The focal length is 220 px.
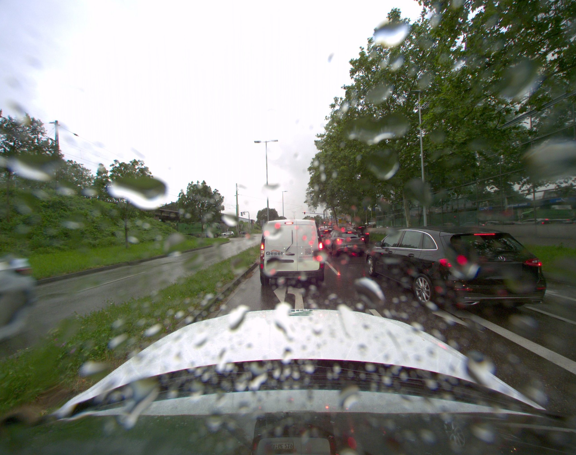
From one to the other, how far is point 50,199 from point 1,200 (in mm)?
4627

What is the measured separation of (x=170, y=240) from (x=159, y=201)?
9.04 m

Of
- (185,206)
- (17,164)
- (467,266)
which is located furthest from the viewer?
(185,206)

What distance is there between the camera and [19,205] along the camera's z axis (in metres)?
18.2

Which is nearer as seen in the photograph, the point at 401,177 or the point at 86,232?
the point at 401,177

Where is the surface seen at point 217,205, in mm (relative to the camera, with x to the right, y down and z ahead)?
(-10453, -3169, 32543)

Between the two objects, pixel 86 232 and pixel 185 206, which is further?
pixel 185 206

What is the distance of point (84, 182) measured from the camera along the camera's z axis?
67.1 m

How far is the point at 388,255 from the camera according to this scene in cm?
540

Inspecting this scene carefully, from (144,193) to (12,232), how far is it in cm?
862

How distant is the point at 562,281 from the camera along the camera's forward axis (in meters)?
5.85

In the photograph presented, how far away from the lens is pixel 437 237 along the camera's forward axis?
404cm

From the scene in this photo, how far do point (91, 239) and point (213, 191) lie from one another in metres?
16.5

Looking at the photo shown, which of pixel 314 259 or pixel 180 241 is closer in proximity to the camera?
pixel 314 259

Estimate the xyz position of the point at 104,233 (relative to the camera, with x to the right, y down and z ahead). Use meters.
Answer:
(-18.21, 0.56, 22.01)

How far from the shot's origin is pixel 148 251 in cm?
1795

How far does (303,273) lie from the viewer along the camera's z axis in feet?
18.0

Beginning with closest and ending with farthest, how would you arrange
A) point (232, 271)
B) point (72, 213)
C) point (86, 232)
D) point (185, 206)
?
point (232, 271) → point (86, 232) → point (72, 213) → point (185, 206)

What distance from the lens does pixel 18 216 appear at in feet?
57.9

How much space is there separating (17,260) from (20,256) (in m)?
0.08

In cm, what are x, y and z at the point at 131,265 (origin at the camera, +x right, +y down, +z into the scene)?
(-893, 213, 1265)

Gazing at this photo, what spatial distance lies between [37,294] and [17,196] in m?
25.4

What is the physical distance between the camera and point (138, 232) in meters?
25.9
